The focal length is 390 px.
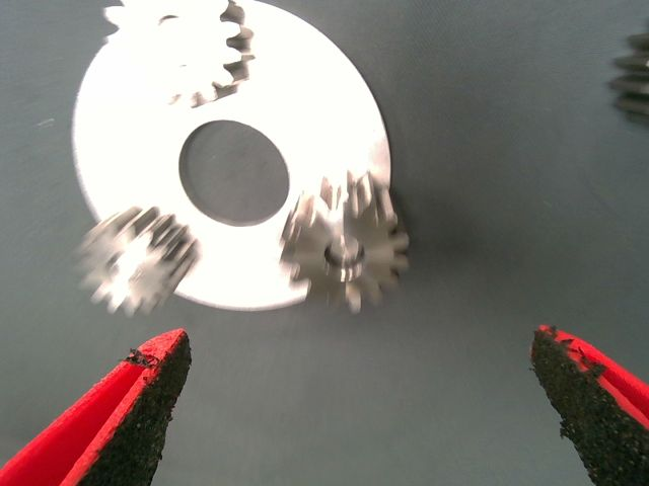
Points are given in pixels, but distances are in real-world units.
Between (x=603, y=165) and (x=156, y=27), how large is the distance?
0.19 meters

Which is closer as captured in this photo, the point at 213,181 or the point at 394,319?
the point at 213,181

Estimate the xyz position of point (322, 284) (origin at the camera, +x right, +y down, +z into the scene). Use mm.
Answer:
(-3, 19, 158)

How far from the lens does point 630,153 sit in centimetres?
16.8

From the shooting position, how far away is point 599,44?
0.495 ft

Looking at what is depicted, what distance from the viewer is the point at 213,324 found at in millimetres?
210

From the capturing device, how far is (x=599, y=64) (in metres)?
0.15

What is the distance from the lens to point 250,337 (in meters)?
0.21

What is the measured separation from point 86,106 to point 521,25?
6.96 inches

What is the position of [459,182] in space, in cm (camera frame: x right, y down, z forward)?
(5.8, -2.4, 17.3)

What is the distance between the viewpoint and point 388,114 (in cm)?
16.2

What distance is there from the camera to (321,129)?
0.16 m

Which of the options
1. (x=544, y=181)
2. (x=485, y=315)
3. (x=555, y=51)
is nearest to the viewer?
(x=555, y=51)

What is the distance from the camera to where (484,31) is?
0.493 ft

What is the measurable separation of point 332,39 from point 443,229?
9.5 centimetres

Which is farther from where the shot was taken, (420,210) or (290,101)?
(420,210)

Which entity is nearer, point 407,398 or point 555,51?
point 555,51

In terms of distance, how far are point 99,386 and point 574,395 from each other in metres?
0.10

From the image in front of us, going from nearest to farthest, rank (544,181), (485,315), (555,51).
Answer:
1. (555,51)
2. (544,181)
3. (485,315)

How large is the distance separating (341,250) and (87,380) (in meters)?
0.18

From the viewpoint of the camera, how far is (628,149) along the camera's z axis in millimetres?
168

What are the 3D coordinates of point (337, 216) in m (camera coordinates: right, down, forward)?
(0.002, -0.008, 0.154)

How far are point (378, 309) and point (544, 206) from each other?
0.09 meters
